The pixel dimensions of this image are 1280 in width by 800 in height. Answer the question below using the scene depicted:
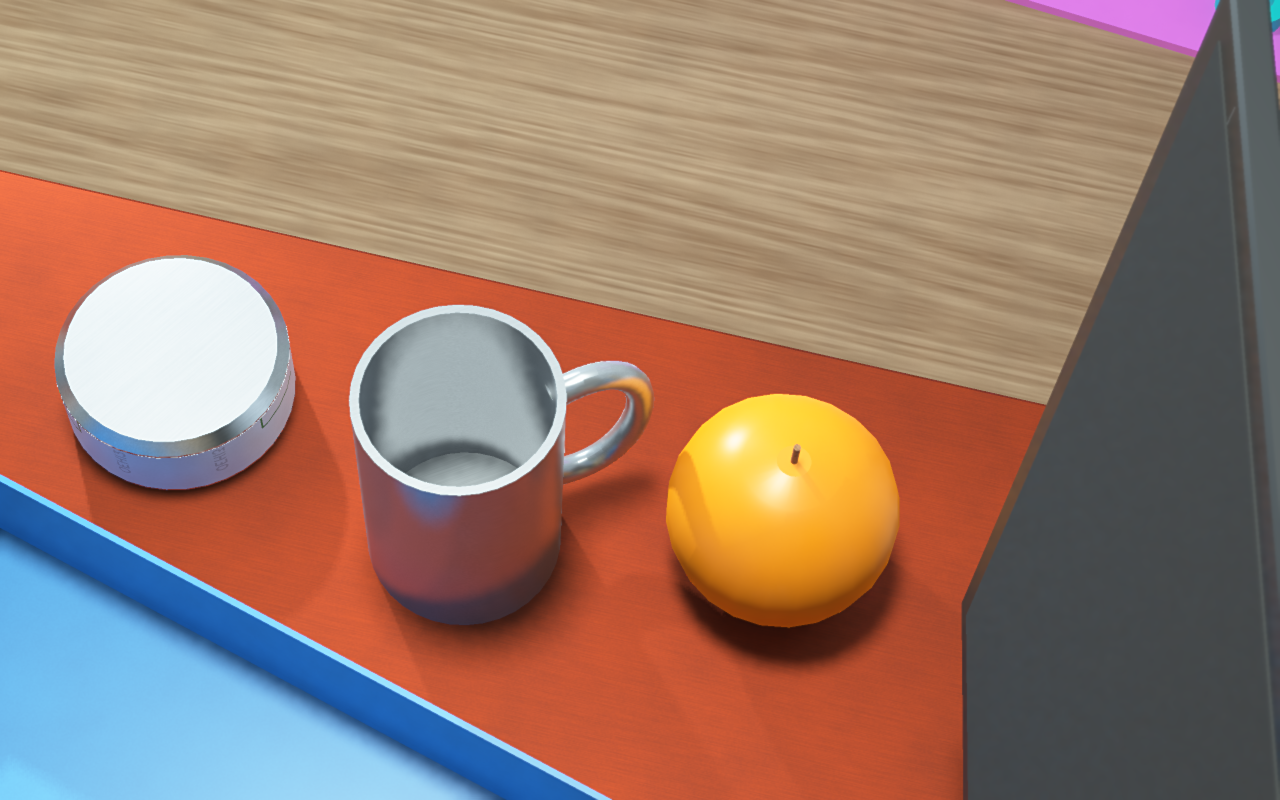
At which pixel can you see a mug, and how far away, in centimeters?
(472, 430), 83.9 centimeters

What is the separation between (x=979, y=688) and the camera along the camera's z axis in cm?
68.4

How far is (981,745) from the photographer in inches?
26.50

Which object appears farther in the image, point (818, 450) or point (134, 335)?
point (134, 335)

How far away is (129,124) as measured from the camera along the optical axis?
1.804m

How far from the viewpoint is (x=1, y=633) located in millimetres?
813

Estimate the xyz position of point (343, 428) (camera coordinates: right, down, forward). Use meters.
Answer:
(-0.112, 0.011, 0.862)

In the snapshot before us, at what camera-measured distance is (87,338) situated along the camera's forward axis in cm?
83.5

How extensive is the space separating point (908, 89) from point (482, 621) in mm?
1118

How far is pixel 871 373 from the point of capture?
0.884 metres

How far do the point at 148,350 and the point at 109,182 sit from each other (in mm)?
984

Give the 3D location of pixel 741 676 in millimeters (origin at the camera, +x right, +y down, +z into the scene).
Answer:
(36, 99, 822)

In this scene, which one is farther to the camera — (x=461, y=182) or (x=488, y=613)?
(x=461, y=182)

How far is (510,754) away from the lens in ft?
2.460

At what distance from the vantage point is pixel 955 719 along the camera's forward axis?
81.8cm

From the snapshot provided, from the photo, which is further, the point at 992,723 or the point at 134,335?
the point at 134,335

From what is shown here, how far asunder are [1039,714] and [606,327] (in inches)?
13.29

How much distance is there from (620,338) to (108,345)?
0.634ft
